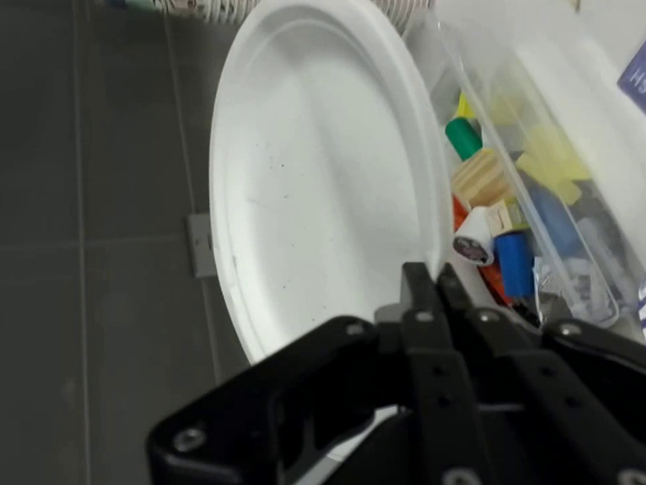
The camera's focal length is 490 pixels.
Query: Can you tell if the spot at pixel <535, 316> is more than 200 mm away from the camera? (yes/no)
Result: yes
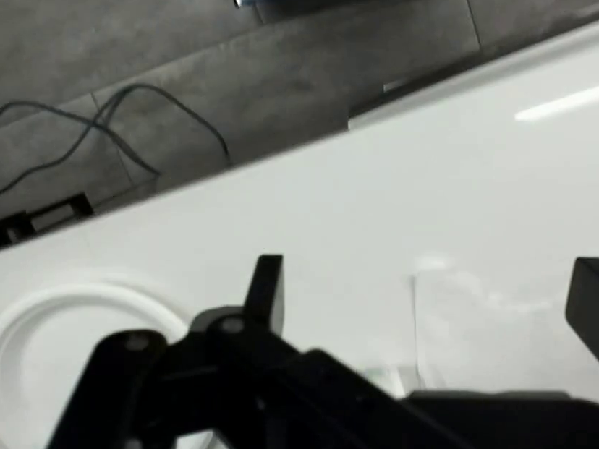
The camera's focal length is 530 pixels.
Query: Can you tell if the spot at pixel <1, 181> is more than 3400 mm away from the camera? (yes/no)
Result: no
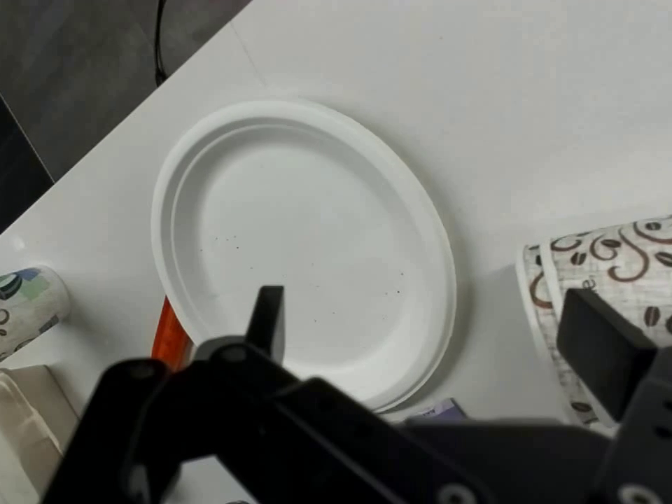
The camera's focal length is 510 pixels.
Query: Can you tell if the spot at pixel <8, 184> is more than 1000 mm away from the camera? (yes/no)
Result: yes
